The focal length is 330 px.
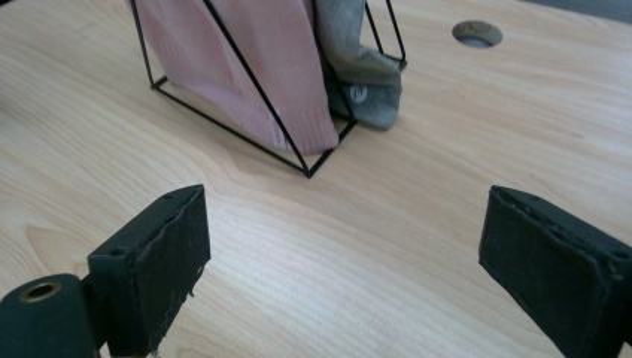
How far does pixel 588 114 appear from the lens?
0.264 metres

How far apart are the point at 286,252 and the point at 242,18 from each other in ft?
0.474

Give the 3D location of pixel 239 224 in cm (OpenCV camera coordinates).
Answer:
(-5.3, 3.2, 22.6)

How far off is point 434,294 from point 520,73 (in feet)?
0.749

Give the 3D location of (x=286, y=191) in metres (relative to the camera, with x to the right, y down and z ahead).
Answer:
(-0.021, 0.010, 0.239)

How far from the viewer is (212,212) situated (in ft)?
0.765

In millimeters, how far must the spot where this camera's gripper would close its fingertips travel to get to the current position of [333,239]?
108

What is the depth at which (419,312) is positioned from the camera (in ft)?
0.615

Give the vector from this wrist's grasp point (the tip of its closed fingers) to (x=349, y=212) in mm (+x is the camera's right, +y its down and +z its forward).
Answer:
(15, 17, 114)

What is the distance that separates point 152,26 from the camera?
0.249m

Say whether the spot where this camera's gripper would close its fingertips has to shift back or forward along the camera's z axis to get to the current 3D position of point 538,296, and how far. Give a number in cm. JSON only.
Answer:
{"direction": "back", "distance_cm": 4.0}

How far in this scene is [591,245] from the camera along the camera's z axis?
61 millimetres

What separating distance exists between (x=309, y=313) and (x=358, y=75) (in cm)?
16.7

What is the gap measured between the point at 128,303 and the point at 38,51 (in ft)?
1.445

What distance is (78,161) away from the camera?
0.267 meters

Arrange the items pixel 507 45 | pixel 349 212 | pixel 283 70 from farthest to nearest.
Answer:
pixel 507 45 > pixel 349 212 > pixel 283 70

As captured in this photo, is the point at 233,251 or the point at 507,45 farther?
the point at 507,45

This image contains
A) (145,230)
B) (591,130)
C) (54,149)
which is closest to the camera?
(145,230)

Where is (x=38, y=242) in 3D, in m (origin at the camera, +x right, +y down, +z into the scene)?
(-0.196, 0.045, 0.227)

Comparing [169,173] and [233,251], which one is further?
[169,173]

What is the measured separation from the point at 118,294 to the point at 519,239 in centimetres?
8.8

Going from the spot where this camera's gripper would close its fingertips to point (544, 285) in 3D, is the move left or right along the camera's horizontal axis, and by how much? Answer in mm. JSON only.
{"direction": "right", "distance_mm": 41}

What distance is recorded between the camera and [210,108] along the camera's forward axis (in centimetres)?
29.4

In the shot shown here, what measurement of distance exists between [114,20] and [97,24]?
2.0 cm

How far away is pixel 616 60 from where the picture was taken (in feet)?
0.978

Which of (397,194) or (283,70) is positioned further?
(397,194)

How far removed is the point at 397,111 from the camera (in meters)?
0.265
